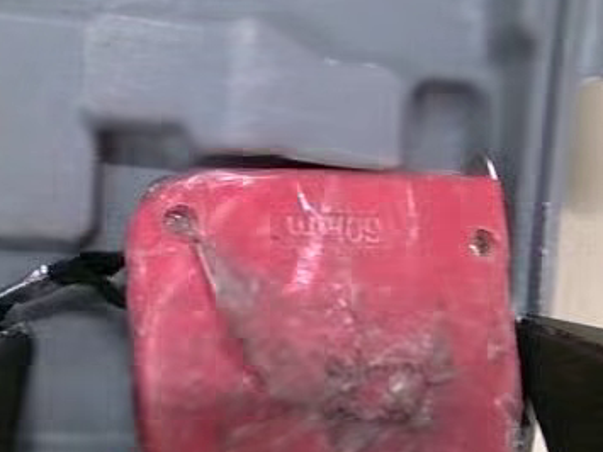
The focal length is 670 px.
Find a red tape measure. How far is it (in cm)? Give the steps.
Location: (325, 369)
Edges: (136, 387), (517, 355)
Span in pixels = √((517 − 136)² + (387 − 355)²) = 382 px
Real span ≈ 5.2 cm
Distance = focal length × real span / span in pixels = 670 × 5.2 / 382 = 9.1 cm
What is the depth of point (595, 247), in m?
0.122
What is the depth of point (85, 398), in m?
0.102
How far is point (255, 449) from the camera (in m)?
0.083
